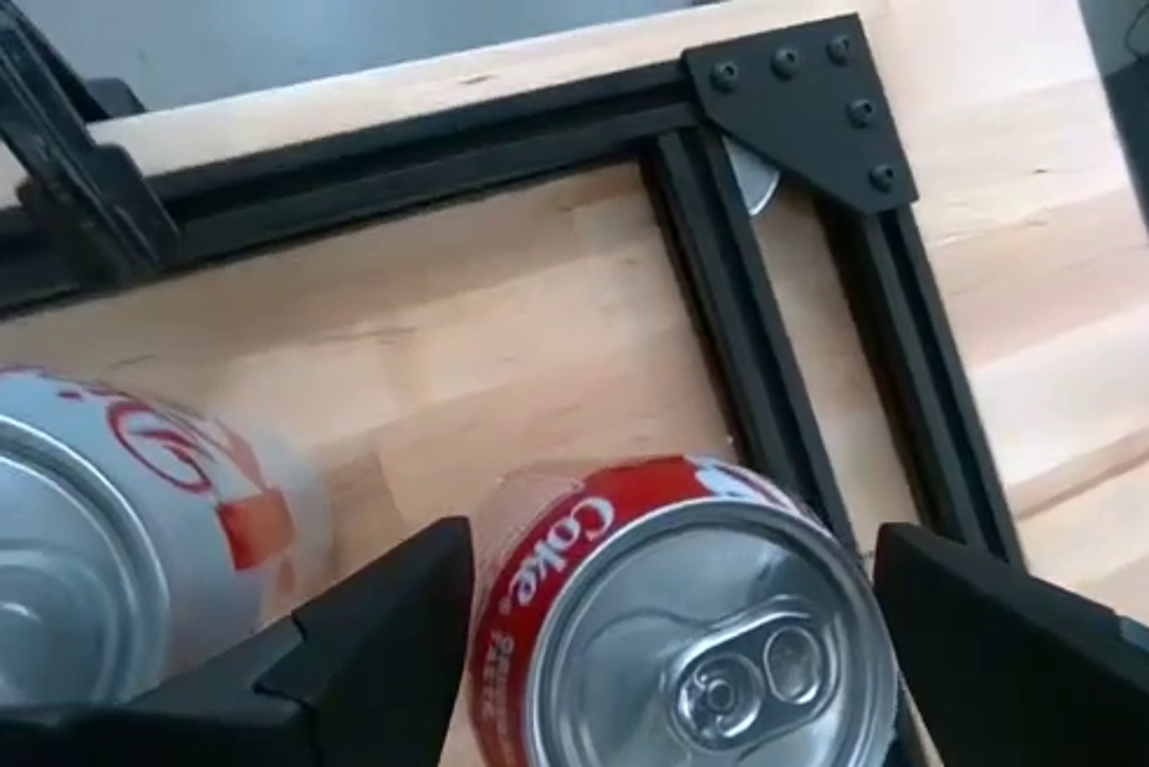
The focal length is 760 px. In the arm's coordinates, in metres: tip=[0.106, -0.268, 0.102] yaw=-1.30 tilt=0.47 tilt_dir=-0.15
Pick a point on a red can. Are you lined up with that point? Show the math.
Red can: at (693, 665)
Where the gripper would land: (696, 546)
Gap right in the image ≈ -0.003 m
Gap up in the image ≈ -0.015 m
Image right, in the arm's axes = (cos(yaw), sin(yaw)) = (cos(-1.30), sin(-1.30)) = (0.267, -0.964)
Image up, in the arm's axes = (-sin(yaw), cos(yaw)) = (0.964, 0.267)
Move = gap right × image right + gap up × image up = -0.003 × (0.267, -0.964) + (-0.015) × (0.964, 0.267) = (-0.015, -0.001) m
Target = tip + move = (0.106, -0.268) + (-0.015, -0.001) = (0.091, -0.269) m
Length of the move = √((-0.015)² + (-0.001)²) = 0.015 m
Lined up (within 0.02 m)? 0.015 < 0.02, so yes
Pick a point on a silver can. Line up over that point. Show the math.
Silver can: at (24, 581)
Where the gripper would land: (696, 546)
Gap right in the image ≈ -0.081 m
Gap up in the image ≈ -0.001 m
Image right, in the arm's axes = (cos(yaw), sin(yaw)) = (cos(-1.30), sin(-1.30)) = (0.267, -0.964)
Image up, in the arm's axes = (-sin(yaw), cos(yaw)) = (0.964, 0.267)
Move = gap right × image right + gap up × image up = -0.081 × (0.267, -0.964) + (-0.001) × (0.964, 0.267) = (-0.023, 0.078) m
Target = tip + move = (0.106, -0.268) + (-0.023, 0.078) = (0.083, -0.190) m
Length of the move = √((-0.023)² + 0.078²) = 0.081 m
Lined up already (within 0.02 m)? 0.081 ≥ 0.02, so no
